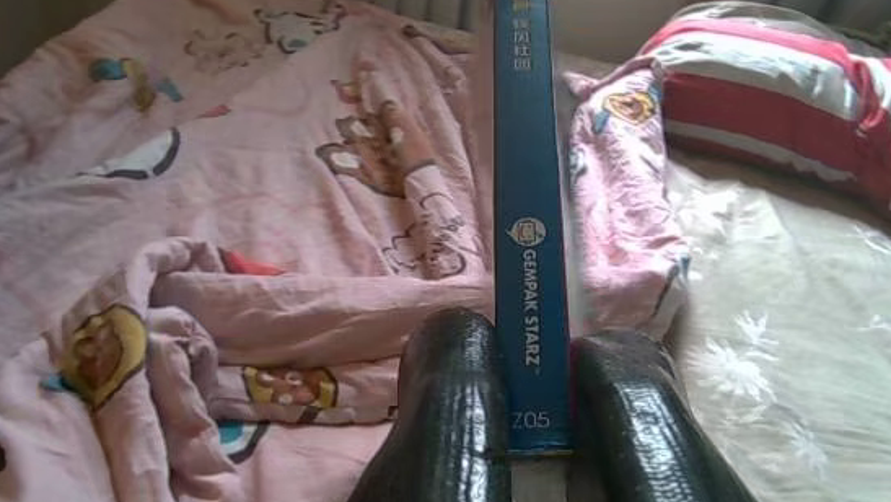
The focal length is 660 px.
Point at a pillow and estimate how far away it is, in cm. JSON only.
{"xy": [882, 127], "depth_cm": 94.2}
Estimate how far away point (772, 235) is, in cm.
90.1
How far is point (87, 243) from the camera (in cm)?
60.2
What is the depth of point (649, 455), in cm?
6.6
